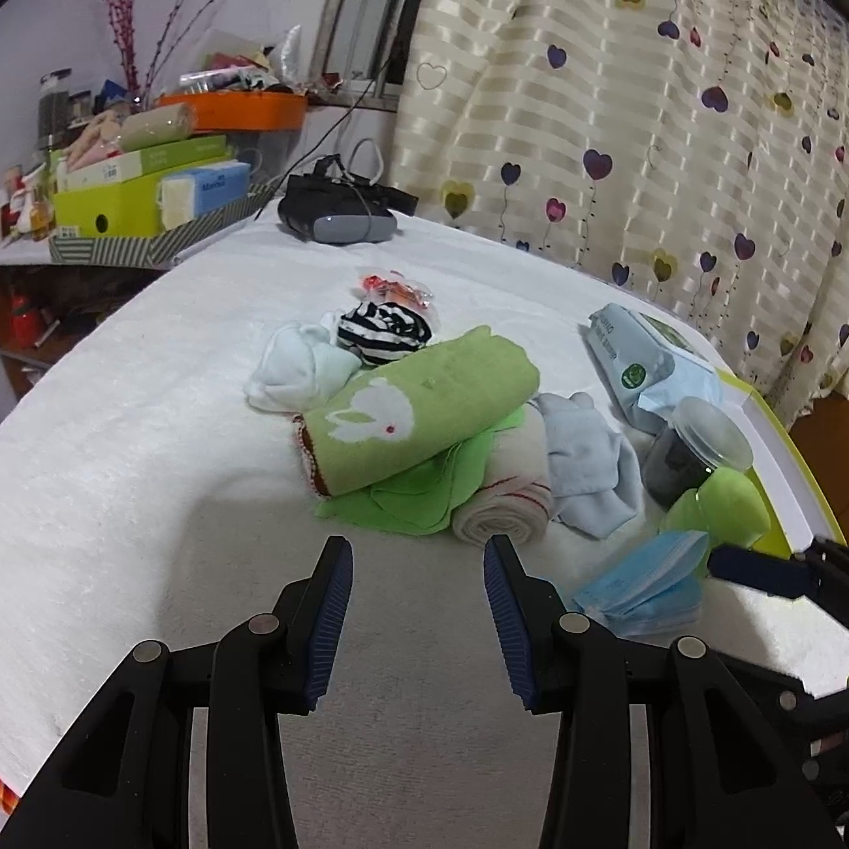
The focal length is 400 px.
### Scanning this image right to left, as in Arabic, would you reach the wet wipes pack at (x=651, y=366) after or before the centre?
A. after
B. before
B. before

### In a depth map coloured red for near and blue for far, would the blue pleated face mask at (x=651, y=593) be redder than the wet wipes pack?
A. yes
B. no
A. yes

